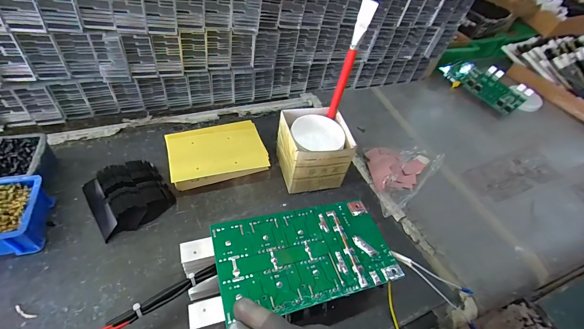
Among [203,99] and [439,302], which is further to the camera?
[203,99]

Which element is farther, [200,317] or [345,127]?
[345,127]

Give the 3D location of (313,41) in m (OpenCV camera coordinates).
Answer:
(0.050, -0.288, 0.670)

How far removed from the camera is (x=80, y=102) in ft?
1.874

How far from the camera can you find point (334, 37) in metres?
0.688

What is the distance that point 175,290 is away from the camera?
1.071 ft

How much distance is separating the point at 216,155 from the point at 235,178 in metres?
0.059

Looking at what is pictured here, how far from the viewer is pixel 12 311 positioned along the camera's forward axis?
350 mm

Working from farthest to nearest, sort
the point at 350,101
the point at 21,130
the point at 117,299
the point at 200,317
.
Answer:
the point at 350,101
the point at 21,130
the point at 117,299
the point at 200,317

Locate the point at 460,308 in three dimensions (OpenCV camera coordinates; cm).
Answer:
(25.1, 21.3, 42.5)

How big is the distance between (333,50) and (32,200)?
0.654 metres

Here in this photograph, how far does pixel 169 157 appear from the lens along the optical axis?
1.606 ft

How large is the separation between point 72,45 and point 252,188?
403mm

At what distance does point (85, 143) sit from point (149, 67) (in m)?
0.190

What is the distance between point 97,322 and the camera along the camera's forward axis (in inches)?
14.00

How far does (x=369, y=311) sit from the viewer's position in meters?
0.402

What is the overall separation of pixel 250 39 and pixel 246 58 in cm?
4.7

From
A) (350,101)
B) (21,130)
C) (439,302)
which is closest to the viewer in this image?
(439,302)

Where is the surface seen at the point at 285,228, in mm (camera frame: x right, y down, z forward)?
(-9, 85, 382)

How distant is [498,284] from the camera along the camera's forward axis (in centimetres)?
55.5

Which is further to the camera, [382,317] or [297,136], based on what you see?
[297,136]

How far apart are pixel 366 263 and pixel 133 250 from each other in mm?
334

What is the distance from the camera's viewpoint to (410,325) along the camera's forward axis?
402 mm
